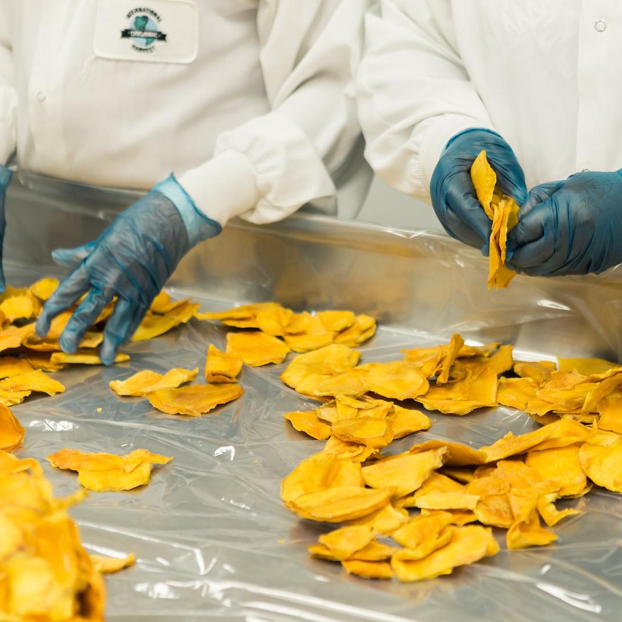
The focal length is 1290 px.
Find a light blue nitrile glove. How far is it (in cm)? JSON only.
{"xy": [126, 266], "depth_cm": 132.5}
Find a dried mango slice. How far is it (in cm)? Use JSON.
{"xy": [109, 468], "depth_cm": 103.9}
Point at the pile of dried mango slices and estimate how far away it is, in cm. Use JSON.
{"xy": [487, 477], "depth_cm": 101.9}
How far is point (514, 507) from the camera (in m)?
0.973
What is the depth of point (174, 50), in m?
1.510
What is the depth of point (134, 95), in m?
1.515
